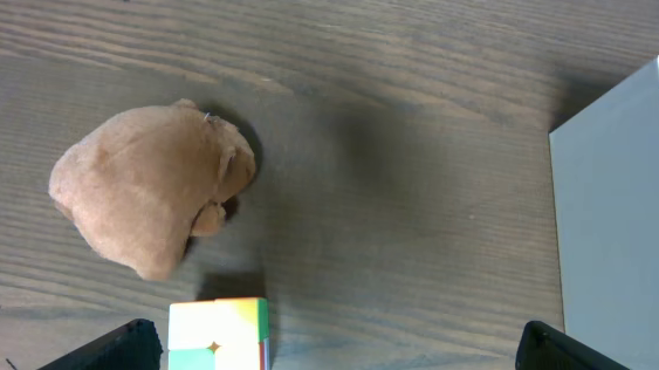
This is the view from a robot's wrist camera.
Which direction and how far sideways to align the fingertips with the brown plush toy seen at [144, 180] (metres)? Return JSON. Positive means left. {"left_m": 0.097}
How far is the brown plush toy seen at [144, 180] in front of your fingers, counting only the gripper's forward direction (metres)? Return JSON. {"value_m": 0.110}
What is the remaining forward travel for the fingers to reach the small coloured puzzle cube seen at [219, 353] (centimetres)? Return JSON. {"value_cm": 7.8}
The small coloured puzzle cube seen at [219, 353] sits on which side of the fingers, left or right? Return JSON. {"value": "left"}
